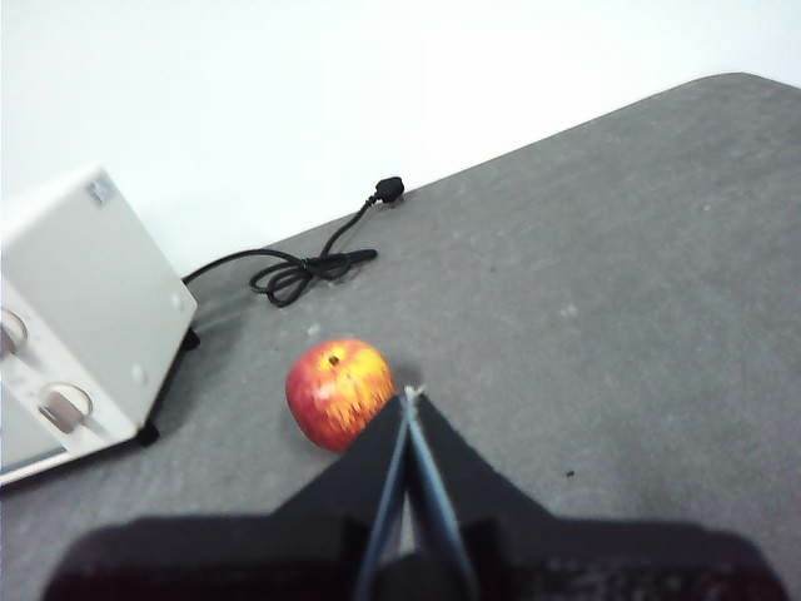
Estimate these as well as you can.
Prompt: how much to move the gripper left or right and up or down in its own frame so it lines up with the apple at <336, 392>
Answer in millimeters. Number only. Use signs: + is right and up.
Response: (-48, -117)

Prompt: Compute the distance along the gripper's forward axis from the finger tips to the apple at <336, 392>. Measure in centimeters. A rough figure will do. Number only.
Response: 20

